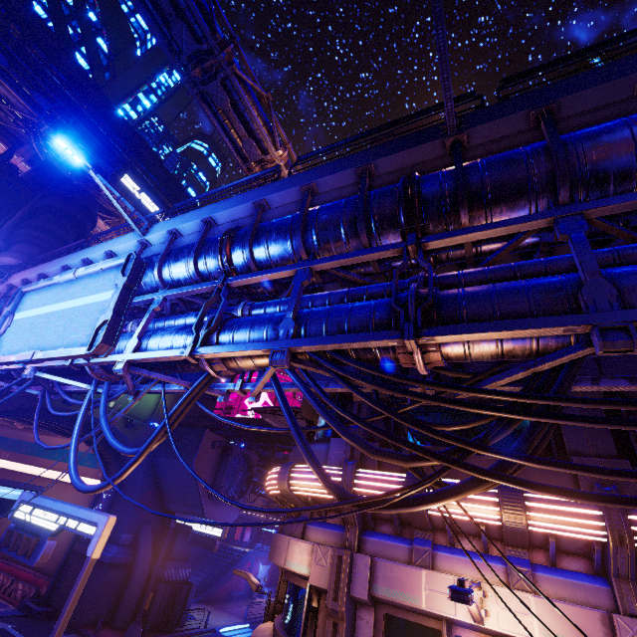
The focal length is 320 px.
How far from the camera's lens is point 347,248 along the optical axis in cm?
731

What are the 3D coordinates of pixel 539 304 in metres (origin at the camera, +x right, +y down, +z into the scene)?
(3.37, -0.22, 4.85)

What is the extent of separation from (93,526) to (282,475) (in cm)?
590

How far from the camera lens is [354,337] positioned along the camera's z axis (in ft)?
18.4

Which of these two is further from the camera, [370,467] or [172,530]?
[172,530]

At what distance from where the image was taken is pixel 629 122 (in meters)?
5.16

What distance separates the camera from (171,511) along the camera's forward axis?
27.4 metres

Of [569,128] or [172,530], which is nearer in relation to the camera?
[569,128]

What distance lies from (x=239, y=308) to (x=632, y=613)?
9.85 m

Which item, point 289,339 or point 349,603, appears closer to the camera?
point 289,339

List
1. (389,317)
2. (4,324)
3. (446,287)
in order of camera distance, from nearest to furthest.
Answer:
(389,317) → (446,287) → (4,324)

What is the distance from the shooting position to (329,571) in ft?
23.0

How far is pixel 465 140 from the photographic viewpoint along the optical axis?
258 inches

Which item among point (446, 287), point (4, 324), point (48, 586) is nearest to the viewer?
point (446, 287)

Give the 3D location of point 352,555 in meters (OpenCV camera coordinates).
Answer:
(0.77, 5.35, 7.18)

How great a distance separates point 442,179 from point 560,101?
7.64 feet

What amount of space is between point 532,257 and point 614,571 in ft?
21.4

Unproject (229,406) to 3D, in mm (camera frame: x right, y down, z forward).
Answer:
(-17839, 17640, 63781)

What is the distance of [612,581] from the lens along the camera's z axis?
5531 millimetres

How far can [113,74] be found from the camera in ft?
234

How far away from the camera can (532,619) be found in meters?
5.64

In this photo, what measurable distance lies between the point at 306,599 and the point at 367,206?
8.98 meters

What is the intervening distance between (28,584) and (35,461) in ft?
38.3
